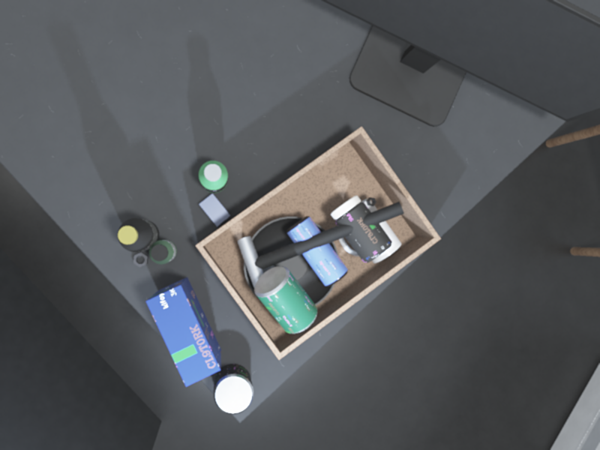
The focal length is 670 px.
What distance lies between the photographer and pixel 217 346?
4.244ft

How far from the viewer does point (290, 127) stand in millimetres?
1360

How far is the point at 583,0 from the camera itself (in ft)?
4.71

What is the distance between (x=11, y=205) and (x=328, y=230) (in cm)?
127.9

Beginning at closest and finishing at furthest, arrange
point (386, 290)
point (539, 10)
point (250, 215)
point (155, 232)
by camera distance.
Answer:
point (539, 10), point (155, 232), point (250, 215), point (386, 290)

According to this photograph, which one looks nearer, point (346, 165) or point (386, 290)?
point (346, 165)

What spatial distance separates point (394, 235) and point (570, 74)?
43.6 cm

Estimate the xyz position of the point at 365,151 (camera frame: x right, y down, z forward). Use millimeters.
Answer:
(128, -143, 1308)

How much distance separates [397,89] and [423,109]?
6.8 centimetres

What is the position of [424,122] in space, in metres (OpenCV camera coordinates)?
(0.257, -0.212, 1.387)

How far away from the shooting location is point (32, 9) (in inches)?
51.39

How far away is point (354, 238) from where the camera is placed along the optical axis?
1237mm

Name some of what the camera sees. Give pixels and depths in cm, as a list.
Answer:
- jar (361, 232): 123.0 cm
- hammer (309, 243): 124.1 cm
- monitor (482, 45): 111.0 cm
- can (286, 299): 118.4 cm

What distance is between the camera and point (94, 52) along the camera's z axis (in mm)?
1317

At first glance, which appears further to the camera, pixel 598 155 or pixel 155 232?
pixel 598 155

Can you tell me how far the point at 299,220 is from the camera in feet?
4.28

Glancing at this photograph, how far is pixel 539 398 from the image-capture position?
2.28 meters

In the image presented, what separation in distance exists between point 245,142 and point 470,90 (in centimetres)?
48.5
